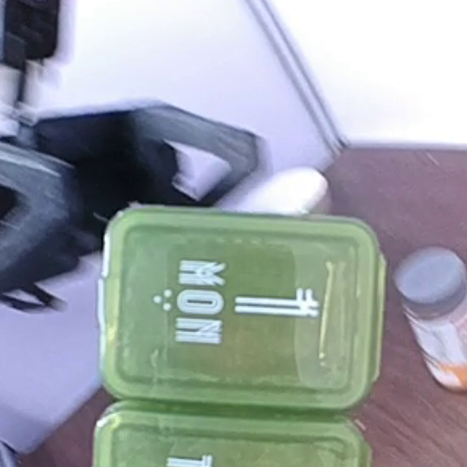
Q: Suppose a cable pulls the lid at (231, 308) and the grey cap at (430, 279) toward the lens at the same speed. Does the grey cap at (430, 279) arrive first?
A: no
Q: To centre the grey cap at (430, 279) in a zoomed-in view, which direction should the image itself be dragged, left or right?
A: left
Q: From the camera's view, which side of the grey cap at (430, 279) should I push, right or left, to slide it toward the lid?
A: right
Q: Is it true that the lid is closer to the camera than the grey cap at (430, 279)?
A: yes
